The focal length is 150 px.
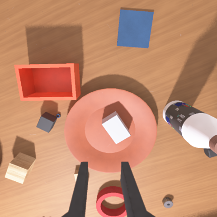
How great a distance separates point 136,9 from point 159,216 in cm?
58.5

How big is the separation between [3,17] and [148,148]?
450 mm

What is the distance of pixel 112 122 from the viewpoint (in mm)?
351

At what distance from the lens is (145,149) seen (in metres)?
0.392

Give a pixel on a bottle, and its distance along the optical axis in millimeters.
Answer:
(198, 128), 259 millimeters

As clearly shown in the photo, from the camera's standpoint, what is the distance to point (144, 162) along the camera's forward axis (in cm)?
42.5

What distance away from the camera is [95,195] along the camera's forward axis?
0.456m

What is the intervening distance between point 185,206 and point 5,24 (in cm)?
68.9

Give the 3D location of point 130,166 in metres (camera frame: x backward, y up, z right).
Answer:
(-0.401, -0.154, 0.059)

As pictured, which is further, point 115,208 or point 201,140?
point 115,208

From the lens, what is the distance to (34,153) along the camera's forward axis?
0.410 metres

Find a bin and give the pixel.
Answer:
[48, 82]

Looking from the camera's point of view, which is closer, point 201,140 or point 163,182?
point 201,140

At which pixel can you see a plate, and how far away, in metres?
[97, 139], 0.397 metres

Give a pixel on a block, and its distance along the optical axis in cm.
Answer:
[115, 127], 35.5 cm

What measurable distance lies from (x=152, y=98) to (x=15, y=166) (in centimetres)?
38.3

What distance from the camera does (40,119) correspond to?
347mm

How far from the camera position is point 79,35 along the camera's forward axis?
1.075 feet

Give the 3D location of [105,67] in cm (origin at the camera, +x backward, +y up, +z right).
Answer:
(-34.9, 9.5, -0.8)

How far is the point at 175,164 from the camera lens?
0.429 meters

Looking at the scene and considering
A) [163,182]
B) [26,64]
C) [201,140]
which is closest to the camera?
[201,140]

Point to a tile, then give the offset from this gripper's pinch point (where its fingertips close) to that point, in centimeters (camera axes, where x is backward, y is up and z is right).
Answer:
(134, 28), offset (-18.7, 22.8, 6.0)
